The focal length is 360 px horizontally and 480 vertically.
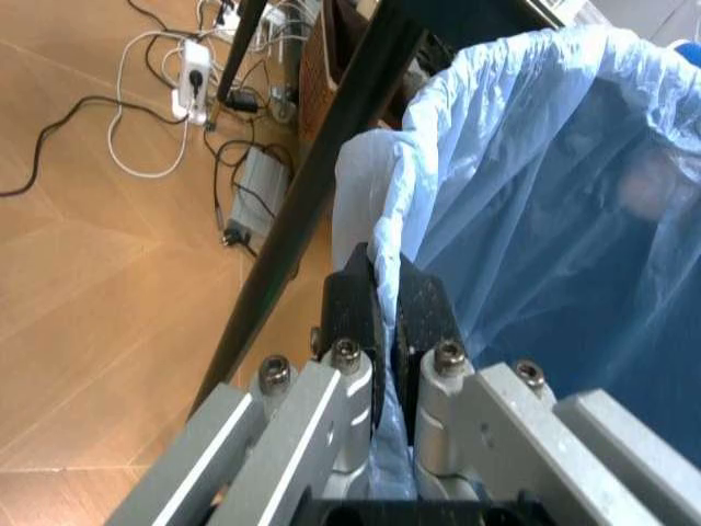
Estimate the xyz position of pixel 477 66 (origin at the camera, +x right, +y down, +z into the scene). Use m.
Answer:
(0.059, -0.068, 0.162)

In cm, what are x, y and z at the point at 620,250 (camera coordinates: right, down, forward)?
(16.9, -0.6, 21.9)

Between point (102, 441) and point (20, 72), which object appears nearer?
point (102, 441)

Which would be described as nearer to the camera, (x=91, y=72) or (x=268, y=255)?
(x=268, y=255)

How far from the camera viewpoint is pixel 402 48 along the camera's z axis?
291 millimetres

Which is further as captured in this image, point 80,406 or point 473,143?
point 80,406

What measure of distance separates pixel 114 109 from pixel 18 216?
344 mm

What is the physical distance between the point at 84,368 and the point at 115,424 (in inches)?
4.06

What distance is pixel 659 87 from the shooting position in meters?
0.182

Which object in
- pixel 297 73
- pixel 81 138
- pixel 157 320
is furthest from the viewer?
pixel 297 73

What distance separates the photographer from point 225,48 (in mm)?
1346

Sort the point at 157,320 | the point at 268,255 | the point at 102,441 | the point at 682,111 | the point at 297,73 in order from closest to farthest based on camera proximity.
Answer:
the point at 682,111 < the point at 268,255 < the point at 102,441 < the point at 157,320 < the point at 297,73

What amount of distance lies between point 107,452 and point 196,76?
0.760 metres

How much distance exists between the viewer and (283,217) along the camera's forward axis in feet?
1.307

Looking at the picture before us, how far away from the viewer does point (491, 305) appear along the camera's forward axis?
24.8 centimetres

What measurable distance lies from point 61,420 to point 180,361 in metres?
0.209

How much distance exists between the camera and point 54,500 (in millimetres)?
577

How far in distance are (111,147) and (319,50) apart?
2.021 feet

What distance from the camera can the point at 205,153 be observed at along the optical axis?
1.066m

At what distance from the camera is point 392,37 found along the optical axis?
11.33 inches

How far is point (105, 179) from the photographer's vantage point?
86.7 centimetres

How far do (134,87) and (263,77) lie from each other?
1.542 ft

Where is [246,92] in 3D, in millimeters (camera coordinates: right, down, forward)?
(-360, -454, 1253)
